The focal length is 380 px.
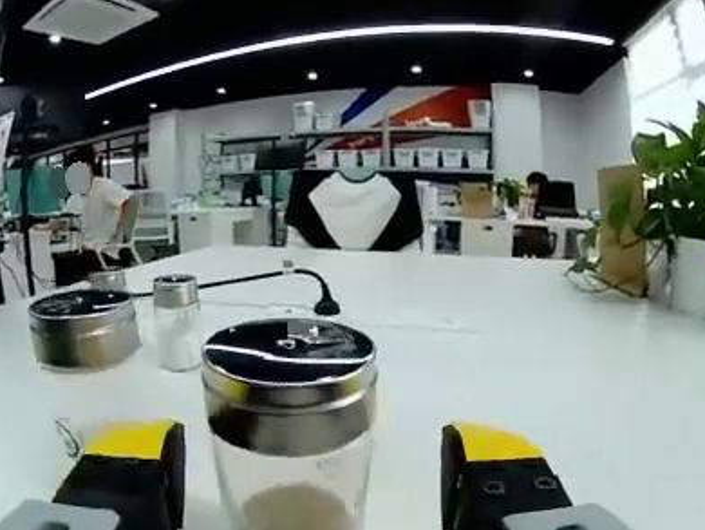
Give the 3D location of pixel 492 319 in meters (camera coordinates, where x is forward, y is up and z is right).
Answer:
(0.505, -0.076, 0.197)

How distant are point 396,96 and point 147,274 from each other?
16.521 ft

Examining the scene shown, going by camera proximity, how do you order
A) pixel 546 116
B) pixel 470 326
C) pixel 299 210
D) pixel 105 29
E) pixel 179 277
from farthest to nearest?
1. pixel 546 116
2. pixel 105 29
3. pixel 299 210
4. pixel 470 326
5. pixel 179 277

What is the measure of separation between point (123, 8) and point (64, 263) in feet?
6.71

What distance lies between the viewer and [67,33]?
215.3cm

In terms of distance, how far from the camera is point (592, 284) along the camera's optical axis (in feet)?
2.24

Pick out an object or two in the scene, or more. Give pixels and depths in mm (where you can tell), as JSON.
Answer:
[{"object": "white table", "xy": [678, 420]}, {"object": "seasoning bottle", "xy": [290, 465], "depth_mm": 93}]

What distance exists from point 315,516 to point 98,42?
4.00 metres

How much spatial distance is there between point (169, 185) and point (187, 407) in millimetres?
6153

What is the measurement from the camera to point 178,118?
559.4 cm

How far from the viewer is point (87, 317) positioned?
0.12 m

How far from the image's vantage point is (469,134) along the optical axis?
183.19 inches

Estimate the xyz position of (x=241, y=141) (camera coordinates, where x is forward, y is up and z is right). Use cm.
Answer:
(550.8, 190.9, -169.6)

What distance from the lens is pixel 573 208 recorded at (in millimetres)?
2773

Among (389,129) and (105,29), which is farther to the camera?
(389,129)

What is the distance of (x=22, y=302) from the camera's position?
18.49 inches

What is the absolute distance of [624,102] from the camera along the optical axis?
306.7 cm

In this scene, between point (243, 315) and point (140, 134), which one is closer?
point (243, 315)
